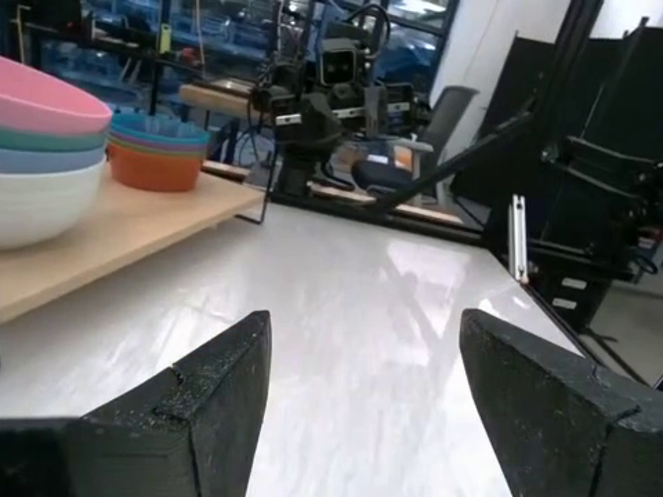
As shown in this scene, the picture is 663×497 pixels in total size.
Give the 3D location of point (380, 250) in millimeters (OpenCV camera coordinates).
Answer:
(75, 3, 694)

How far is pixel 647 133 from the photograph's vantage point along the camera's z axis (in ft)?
10.847

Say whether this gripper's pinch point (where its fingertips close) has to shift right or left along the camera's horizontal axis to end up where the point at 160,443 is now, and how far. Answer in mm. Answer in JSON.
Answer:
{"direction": "left", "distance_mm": 28}

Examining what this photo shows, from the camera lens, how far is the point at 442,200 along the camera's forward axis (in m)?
0.960

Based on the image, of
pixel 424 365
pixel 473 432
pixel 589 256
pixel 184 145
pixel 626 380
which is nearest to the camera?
pixel 626 380

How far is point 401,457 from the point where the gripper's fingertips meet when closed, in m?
0.255

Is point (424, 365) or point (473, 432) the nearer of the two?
point (473, 432)

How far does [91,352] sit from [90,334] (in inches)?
0.90

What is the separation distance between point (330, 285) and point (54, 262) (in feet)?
0.961

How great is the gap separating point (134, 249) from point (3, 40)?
4.591 m

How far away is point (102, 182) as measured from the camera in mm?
515

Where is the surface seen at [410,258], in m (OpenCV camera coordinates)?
(0.123, 0.016, 0.696)

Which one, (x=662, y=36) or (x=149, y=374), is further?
(x=662, y=36)

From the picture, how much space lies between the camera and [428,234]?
0.820 metres

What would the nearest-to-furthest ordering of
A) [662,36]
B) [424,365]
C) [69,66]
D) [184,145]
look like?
[424,365], [184,145], [662,36], [69,66]

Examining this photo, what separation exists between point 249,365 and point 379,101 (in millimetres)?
535

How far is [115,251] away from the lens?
391 mm

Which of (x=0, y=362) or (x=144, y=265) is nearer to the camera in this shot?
(x=0, y=362)

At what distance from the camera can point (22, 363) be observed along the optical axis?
30.6 centimetres

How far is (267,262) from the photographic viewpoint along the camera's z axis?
0.551 metres

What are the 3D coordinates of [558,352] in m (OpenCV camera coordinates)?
(0.041, 0.019, 0.080)

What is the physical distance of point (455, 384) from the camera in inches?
16.60

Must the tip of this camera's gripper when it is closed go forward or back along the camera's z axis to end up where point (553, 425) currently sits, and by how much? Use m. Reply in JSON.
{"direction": "back", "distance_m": 0.039}

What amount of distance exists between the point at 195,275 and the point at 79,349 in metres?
0.159

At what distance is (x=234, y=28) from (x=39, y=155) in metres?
3.725

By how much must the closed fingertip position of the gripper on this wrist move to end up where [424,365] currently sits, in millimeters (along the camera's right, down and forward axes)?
(82, 94, 328)

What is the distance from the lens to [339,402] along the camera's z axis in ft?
1.177
